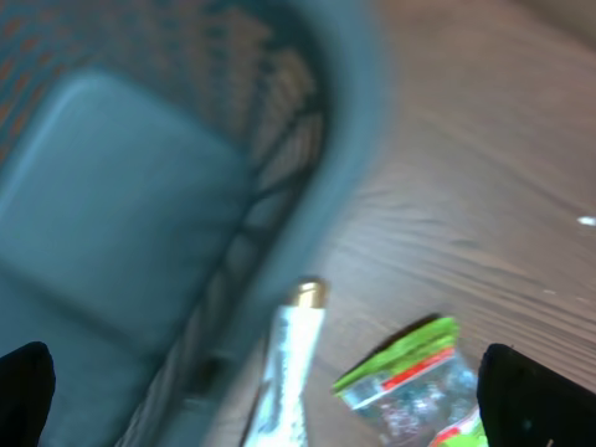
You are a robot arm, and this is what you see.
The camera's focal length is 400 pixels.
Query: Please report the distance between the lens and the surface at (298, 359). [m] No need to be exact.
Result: 0.42
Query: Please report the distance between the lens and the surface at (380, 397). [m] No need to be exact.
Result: 0.41
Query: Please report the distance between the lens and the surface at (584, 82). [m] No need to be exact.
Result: 0.48
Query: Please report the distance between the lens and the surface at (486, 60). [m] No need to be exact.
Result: 0.47
